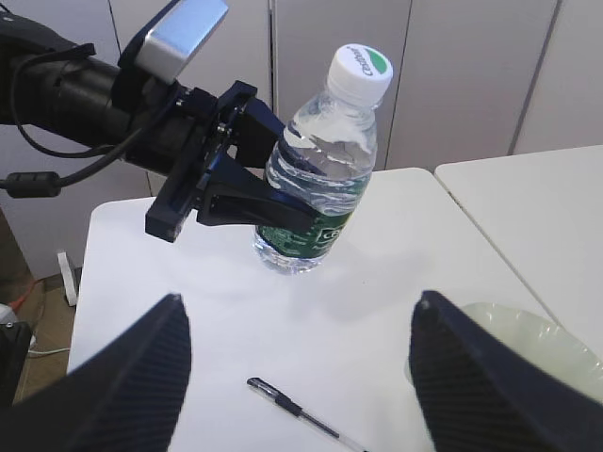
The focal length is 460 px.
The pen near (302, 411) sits 501 mm from the camera.
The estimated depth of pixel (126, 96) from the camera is 325 mm.
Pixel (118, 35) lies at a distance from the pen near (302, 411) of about 1059 mm.
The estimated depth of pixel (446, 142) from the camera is 1644 mm.
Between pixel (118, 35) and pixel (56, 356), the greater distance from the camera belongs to pixel (56, 356).
